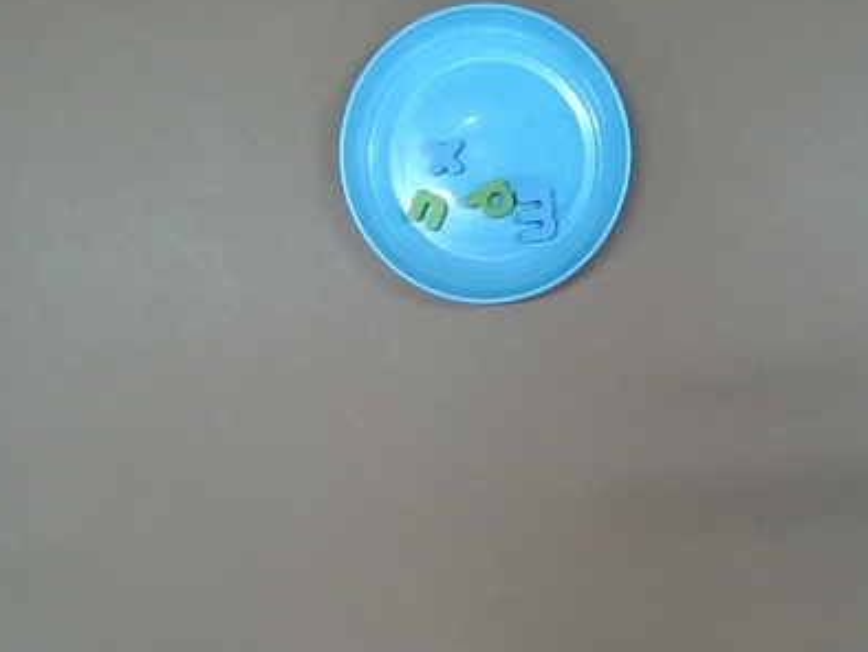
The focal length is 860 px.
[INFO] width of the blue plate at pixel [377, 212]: 0.199 meters
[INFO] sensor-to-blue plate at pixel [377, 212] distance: 0.598 meters
